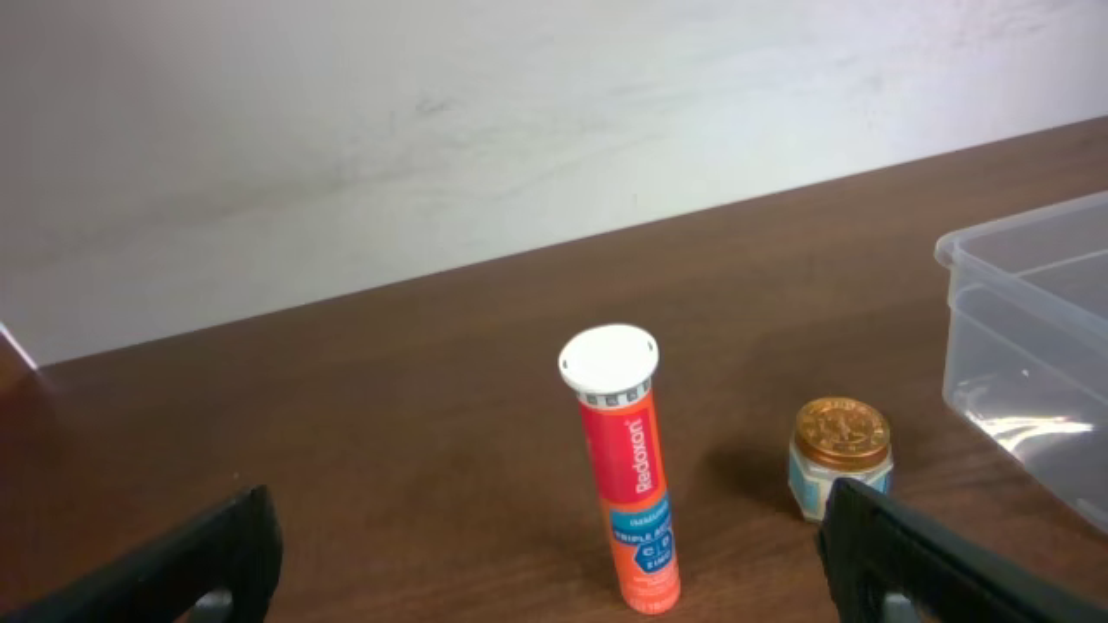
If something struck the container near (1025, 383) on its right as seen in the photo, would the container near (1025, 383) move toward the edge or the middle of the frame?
The middle.
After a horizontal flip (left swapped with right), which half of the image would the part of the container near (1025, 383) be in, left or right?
Left.
